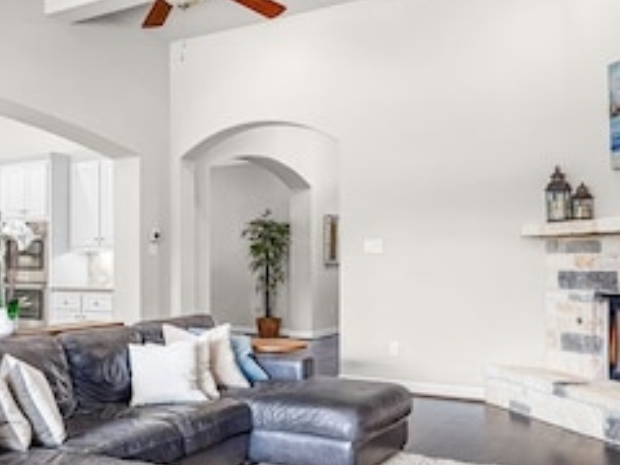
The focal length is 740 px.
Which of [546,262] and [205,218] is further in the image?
[205,218]

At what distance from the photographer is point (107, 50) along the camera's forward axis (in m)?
6.80

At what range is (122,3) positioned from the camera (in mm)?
5891

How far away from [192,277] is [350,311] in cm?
184

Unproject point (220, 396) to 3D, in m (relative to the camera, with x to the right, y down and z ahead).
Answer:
(-0.53, 0.94, 4.22)

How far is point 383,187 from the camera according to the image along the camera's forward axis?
668cm

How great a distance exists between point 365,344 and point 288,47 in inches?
113

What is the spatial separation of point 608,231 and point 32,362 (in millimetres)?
3800

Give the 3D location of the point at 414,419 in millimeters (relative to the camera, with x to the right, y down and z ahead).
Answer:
(711, 1346, 5497)

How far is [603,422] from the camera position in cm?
497

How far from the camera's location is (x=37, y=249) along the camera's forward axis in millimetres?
8365

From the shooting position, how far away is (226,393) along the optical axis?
14.1 ft

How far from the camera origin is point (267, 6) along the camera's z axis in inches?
164

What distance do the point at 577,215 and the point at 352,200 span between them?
1.90 meters

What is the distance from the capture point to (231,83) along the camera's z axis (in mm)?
7312

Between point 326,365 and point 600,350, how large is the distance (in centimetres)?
336

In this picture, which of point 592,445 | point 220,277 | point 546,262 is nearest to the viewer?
point 592,445

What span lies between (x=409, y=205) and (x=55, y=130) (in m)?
3.21

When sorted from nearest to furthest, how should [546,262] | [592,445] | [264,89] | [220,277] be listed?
[592,445], [546,262], [264,89], [220,277]

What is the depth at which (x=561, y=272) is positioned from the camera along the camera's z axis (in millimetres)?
5754

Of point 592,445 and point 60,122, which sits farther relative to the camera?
point 60,122

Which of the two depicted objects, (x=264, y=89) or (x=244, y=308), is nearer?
(x=264, y=89)

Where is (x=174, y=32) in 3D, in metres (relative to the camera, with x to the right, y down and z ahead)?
(-1.39, -2.01, 7.29)
